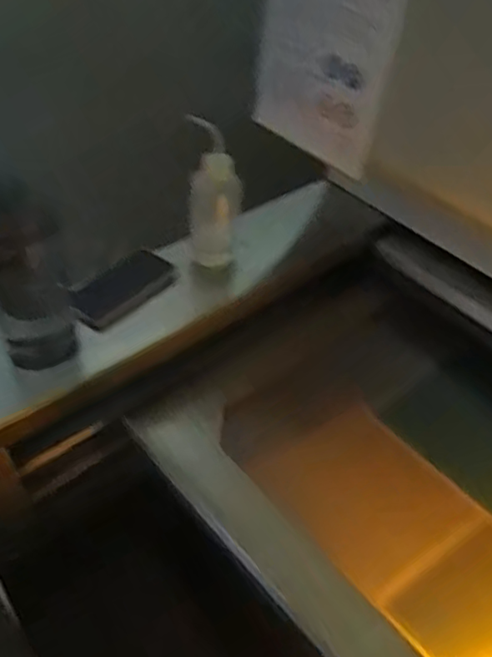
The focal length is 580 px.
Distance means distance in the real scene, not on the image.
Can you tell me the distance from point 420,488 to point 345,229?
1.539ft

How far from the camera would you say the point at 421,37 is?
2.106 feet

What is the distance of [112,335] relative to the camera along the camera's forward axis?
2.657ft

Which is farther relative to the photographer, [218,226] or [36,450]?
[218,226]

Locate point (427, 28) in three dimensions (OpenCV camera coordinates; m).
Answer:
(0.198, -0.326, 0.634)

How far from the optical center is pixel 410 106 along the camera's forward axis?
71.2 centimetres

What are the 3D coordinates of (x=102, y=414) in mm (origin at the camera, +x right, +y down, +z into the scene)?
(-197, 118, 800)

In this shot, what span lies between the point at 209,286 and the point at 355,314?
0.910 ft

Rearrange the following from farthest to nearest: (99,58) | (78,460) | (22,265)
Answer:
(78,460), (22,265), (99,58)

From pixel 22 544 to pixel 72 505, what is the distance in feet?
0.287

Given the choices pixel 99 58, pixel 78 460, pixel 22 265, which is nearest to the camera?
pixel 99 58

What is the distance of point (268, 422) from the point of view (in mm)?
830

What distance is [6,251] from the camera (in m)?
0.726

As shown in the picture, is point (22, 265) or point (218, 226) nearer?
point (22, 265)

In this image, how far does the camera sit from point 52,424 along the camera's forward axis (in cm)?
75.9

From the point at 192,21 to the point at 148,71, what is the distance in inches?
2.97

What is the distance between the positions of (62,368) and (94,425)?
9.8cm

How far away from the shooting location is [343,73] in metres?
0.703

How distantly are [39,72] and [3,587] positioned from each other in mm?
707

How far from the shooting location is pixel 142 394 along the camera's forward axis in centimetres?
81.8

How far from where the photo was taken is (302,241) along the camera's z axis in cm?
112.6

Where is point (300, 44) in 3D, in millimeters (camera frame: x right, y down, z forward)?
(73, -376, 776)
